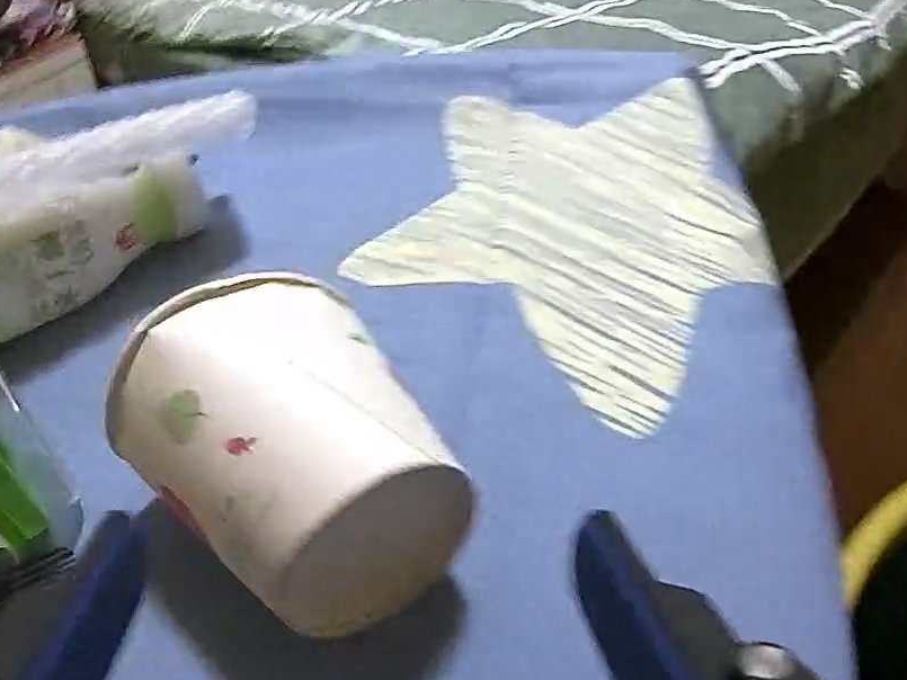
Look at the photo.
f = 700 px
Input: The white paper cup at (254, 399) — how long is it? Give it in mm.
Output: Best guess, 101 millimeters.
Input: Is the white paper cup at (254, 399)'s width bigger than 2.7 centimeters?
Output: Yes.
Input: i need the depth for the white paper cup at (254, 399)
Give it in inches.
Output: Roughly 6.2 inches from the viewpoint.
